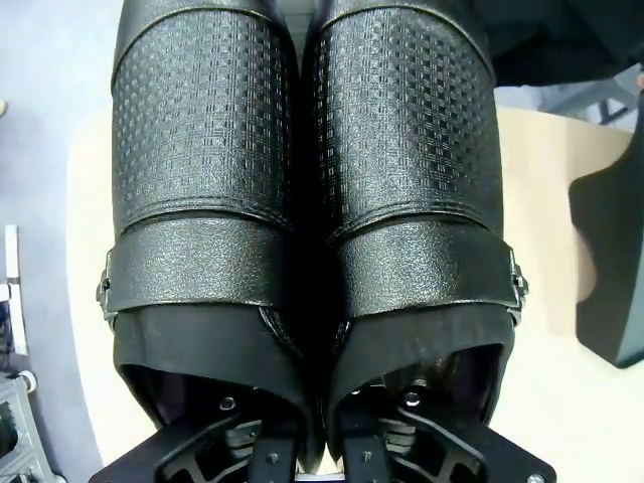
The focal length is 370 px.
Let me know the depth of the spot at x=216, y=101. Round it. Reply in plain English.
By my estimate, the spot at x=216, y=101 is 10 centimetres from the camera.
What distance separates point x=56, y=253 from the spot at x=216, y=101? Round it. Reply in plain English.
From point x=56, y=253 to the spot at x=216, y=101 it is 140 centimetres.
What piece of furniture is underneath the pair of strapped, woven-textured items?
Table
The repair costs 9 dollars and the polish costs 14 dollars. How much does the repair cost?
9 dollars
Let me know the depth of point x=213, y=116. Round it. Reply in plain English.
From where the picture was taken, point x=213, y=116 is about 10 centimetres away.
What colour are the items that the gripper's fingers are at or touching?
Black
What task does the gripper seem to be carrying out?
It seems to be picking up or placing a pair of black leather-look items with buckled straps.
